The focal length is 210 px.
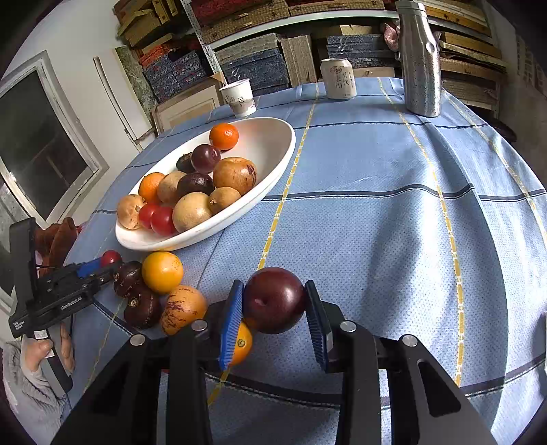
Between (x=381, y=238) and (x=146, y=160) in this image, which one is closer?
(x=381, y=238)

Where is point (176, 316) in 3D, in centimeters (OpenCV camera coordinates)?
(-6.4, 5.4, 11.9)

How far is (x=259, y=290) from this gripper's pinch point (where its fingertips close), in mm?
22

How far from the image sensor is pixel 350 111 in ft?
1.000

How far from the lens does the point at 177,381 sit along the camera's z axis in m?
0.046

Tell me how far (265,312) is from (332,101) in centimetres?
41.7

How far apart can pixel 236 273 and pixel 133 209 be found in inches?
6.23

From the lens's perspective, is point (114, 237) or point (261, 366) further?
point (114, 237)

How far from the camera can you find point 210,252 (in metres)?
0.186

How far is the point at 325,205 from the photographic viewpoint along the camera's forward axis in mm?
182

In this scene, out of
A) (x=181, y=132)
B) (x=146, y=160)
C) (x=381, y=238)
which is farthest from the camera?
(x=181, y=132)

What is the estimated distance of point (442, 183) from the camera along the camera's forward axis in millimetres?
154

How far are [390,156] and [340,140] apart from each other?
0.073m

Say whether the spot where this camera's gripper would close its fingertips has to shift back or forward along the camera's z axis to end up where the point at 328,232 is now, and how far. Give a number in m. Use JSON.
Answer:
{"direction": "forward", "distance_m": 0.034}

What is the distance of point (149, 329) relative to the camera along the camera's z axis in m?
0.150

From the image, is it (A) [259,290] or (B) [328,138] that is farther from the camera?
(B) [328,138]

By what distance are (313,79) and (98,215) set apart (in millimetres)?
1286

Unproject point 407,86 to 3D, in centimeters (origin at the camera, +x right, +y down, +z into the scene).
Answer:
(22.5, -25.1, 24.0)

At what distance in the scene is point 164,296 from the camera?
16.9cm

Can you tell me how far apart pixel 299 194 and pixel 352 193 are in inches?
2.03

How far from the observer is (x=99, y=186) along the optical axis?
0.989 m

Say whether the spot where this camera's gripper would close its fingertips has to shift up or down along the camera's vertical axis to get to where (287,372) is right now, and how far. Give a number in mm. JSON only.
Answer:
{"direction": "down", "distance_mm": 46}

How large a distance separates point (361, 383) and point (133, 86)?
6.124ft

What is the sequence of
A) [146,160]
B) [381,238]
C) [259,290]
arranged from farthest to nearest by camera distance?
[146,160] > [381,238] > [259,290]

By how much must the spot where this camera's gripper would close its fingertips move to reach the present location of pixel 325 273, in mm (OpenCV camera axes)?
(34, -9, 13)

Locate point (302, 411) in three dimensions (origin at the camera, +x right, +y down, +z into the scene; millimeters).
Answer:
(15, 99, 86)

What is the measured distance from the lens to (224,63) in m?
0.990
